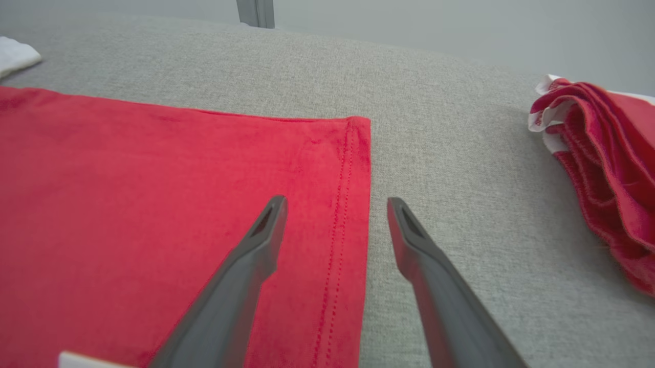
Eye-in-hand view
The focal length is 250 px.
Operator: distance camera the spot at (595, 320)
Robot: approximately 120 mm
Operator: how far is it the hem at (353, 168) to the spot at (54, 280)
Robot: approximately 153 mm
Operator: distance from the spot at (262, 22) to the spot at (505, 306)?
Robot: approximately 627 mm
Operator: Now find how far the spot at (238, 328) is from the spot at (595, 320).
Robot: approximately 171 mm
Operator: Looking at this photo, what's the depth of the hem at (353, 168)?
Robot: approximately 152 mm
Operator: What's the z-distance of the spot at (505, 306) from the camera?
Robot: approximately 119 mm
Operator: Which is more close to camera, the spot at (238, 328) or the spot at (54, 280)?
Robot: the spot at (238, 328)
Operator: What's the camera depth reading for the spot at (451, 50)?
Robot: approximately 550 mm
